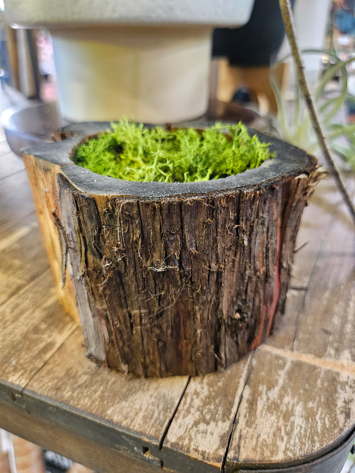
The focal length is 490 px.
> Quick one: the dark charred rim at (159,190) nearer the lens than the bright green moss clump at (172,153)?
yes
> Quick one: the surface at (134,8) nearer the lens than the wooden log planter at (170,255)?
no
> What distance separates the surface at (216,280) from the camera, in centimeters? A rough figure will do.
24
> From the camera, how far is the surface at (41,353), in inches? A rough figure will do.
11
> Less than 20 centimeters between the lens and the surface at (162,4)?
no
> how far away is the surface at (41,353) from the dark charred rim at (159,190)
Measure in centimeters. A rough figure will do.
12
